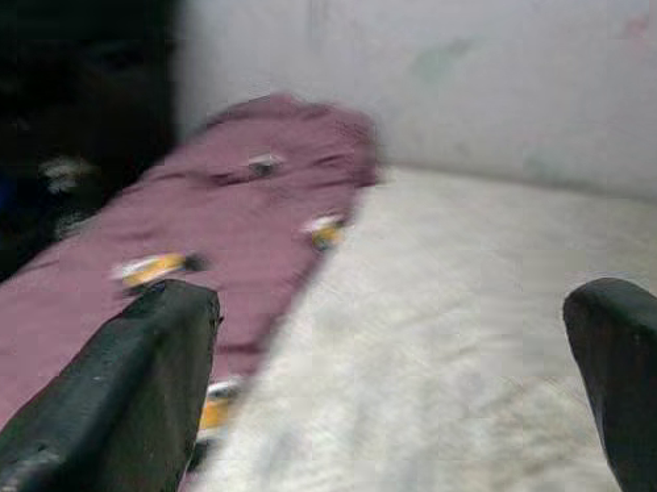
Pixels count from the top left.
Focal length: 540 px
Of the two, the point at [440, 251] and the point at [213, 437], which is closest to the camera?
The point at [213, 437].
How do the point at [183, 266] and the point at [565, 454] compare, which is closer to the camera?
The point at [565, 454].
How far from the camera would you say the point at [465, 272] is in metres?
0.889 meters.
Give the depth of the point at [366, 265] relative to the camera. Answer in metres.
0.900 meters.
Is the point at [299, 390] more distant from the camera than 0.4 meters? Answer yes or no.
Yes.
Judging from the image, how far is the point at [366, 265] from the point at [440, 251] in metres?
0.147 meters.
